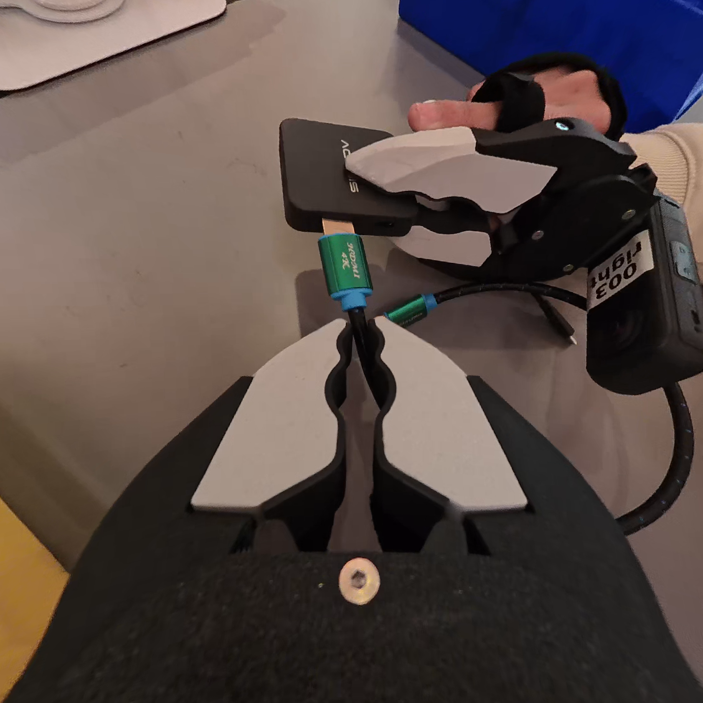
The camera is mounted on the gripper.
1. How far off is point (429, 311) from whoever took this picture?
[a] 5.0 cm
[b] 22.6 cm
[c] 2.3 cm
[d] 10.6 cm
[b]
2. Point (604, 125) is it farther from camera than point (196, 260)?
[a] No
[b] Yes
[a]
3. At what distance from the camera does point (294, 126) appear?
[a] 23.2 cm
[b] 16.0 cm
[b]
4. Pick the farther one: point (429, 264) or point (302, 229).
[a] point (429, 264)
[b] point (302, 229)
[a]
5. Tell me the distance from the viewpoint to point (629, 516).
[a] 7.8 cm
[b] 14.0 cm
[b]
